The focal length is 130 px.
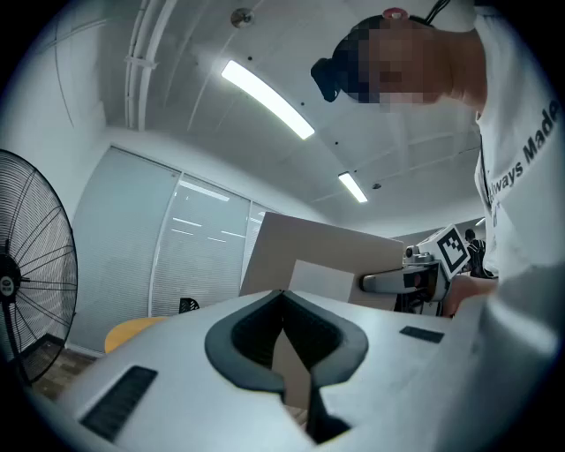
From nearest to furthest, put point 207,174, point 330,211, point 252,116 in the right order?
point 207,174
point 252,116
point 330,211

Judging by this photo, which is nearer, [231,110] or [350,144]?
[231,110]

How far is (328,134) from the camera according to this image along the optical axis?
7.778 ft

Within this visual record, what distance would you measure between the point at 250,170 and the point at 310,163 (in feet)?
4.817

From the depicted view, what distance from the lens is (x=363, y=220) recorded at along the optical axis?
12.892 ft

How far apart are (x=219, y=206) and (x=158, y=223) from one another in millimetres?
831

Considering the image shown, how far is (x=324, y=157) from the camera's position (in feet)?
9.058

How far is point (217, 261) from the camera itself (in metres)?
1.621

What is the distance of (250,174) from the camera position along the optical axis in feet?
7.668

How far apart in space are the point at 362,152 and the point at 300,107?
5.619 ft

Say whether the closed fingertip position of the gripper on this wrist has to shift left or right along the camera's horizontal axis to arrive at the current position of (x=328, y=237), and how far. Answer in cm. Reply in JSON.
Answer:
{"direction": "right", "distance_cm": 5.4}

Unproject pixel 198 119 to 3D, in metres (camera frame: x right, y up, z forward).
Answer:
(-1.461, 1.819, 1.703)

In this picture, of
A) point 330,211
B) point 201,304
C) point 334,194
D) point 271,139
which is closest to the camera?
point 201,304

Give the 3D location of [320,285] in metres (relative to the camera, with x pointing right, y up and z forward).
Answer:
(0.048, -0.077, 0.158)

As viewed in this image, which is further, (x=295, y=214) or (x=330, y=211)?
(x=330, y=211)

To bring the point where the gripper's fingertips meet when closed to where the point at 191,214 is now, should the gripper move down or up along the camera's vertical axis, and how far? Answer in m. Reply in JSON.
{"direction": "up", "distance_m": 0.182}

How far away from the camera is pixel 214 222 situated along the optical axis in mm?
1708

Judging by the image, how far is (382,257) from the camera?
15.7cm

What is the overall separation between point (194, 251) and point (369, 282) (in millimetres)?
1787

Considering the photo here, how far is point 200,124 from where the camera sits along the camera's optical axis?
1.739m

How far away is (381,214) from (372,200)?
1.839 ft

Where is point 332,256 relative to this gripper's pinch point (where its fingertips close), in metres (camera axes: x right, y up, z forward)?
(0.057, 0.012, 0.057)

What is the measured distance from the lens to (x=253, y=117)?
202.0cm

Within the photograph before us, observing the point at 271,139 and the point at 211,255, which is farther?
the point at 271,139

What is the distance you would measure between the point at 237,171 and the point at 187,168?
0.809m

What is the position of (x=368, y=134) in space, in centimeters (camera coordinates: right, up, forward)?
(177.0, 187.9, 217.0)

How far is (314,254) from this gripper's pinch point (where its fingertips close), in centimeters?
7.1
